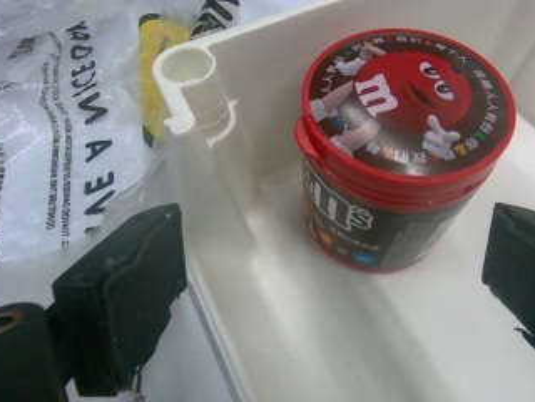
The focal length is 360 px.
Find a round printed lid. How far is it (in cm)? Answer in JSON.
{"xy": [408, 103], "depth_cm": 10.4}
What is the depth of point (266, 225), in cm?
16.8
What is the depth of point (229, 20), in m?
0.182
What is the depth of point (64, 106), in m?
0.198
